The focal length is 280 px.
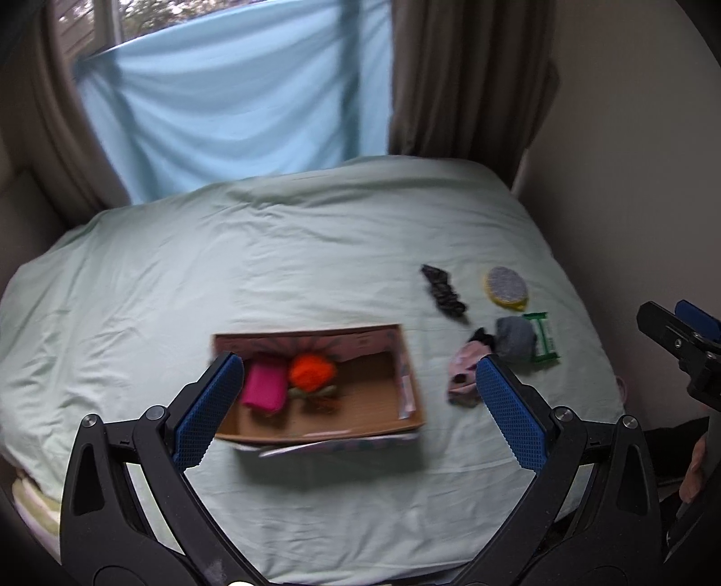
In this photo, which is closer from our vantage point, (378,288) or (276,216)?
(378,288)

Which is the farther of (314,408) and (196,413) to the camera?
(314,408)

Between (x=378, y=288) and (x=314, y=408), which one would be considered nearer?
(x=314, y=408)

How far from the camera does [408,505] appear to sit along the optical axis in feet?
1.063

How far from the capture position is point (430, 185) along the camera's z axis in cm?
77.6

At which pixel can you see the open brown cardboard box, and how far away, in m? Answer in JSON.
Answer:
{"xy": [408, 388], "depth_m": 0.388}

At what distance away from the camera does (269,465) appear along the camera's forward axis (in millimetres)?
363

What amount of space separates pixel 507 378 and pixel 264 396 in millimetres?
404

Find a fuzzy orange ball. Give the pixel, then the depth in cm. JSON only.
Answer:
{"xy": [312, 372], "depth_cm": 41.6}

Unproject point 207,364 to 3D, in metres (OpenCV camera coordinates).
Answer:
(-0.301, 0.167, 0.467)

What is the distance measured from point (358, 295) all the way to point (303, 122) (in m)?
0.726

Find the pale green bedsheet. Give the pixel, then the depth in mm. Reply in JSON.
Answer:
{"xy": [271, 271], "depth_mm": 608}

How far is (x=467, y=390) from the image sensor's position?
417 mm

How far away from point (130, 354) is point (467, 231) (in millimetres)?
890

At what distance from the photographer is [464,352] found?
47.5 centimetres

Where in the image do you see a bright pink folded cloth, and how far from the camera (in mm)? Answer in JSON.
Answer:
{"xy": [265, 388], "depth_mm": 409}

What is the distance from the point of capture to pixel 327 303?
1.835 ft

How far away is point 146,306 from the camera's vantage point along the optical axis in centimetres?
53.4

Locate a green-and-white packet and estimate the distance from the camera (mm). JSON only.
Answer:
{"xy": [544, 338], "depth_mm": 461}

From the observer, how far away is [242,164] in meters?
0.963

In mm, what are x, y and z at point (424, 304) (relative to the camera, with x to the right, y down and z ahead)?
(131, 49, 560)

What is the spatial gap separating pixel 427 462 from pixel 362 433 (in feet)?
0.490
